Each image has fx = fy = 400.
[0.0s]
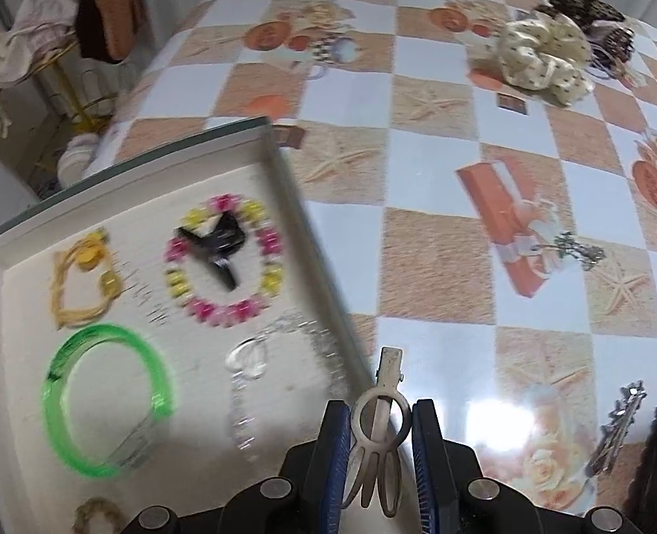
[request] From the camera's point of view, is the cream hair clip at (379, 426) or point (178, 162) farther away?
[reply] point (178, 162)
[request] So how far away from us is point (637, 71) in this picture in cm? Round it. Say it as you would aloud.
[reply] thirty-three centimetres
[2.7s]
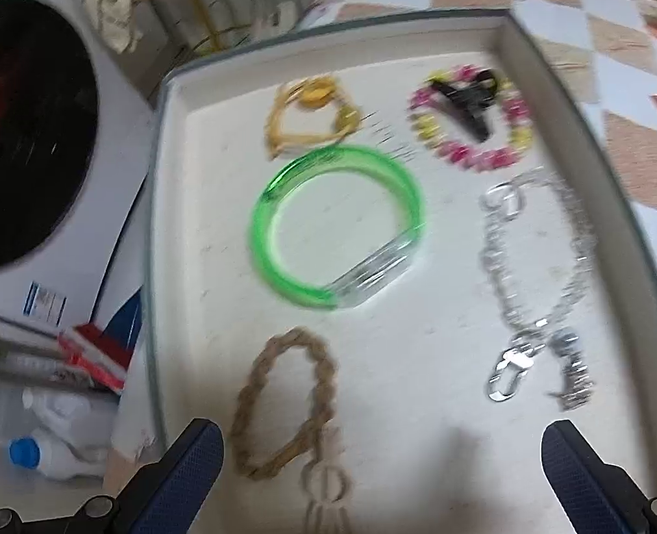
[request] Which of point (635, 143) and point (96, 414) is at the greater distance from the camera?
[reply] point (96, 414)
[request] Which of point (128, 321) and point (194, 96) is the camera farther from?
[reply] point (128, 321)
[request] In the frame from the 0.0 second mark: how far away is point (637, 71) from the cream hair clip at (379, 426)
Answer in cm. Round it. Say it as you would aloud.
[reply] fifty centimetres
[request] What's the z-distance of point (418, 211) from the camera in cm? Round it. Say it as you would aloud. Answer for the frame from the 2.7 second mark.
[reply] seventeen centimetres
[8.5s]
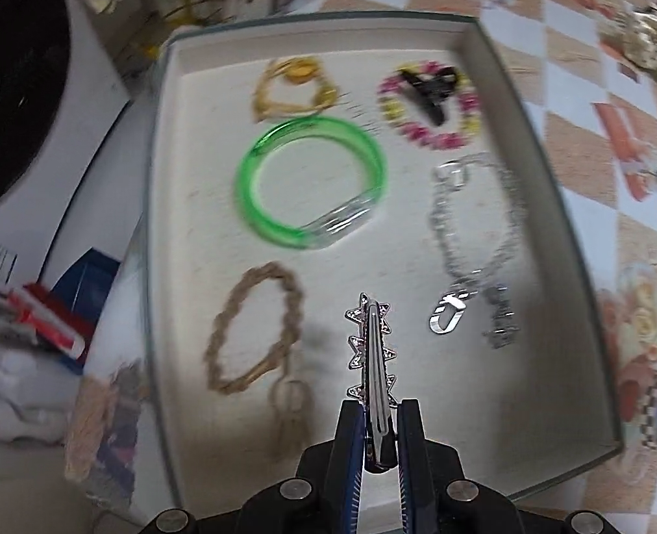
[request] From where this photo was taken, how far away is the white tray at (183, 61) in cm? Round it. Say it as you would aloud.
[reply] twenty-four centimetres
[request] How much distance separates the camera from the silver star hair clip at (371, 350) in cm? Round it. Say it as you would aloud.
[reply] fourteen centimetres
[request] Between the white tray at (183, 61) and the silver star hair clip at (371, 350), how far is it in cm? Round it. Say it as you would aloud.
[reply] twenty-three centimetres
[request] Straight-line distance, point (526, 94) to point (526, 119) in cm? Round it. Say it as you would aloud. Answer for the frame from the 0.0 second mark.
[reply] four centimetres
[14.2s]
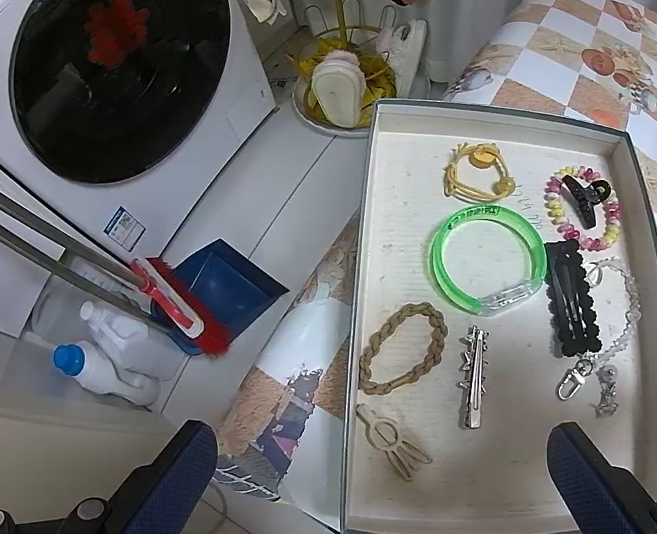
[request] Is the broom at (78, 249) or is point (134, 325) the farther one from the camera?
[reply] point (134, 325)
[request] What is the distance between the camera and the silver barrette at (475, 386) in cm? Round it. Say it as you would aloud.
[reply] twenty-two centimetres
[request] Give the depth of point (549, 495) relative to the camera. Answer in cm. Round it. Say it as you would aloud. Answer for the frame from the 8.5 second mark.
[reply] seventeen centimetres
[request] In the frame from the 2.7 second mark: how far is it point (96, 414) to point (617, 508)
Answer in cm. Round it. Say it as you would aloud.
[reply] eighty centimetres
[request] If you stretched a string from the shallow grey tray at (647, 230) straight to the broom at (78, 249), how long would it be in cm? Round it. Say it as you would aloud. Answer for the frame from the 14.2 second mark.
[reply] sixty-eight centimetres
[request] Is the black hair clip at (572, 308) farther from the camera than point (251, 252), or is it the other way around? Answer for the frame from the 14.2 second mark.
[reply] point (251, 252)
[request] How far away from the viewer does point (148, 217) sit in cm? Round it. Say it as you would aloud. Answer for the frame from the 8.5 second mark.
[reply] eighteen centimetres
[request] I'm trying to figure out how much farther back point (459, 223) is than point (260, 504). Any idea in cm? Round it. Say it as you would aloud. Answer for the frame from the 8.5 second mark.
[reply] fourteen centimetres
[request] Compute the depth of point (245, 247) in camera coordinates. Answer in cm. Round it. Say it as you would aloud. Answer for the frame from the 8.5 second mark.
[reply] twenty-one centimetres
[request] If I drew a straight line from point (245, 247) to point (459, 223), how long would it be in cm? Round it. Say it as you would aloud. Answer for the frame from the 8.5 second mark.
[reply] twelve centimetres
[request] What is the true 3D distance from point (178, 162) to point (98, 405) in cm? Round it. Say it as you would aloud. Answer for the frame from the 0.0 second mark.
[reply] fourteen centimetres
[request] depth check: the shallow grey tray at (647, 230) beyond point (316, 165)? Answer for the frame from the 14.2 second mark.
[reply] no
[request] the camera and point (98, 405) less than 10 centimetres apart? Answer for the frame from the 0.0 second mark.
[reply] no
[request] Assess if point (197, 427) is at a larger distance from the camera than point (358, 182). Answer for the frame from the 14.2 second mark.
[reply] no
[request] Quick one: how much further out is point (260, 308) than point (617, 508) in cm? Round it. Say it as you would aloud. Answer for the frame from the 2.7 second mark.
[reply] thirteen centimetres
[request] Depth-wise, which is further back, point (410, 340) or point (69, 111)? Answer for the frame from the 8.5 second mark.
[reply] point (69, 111)
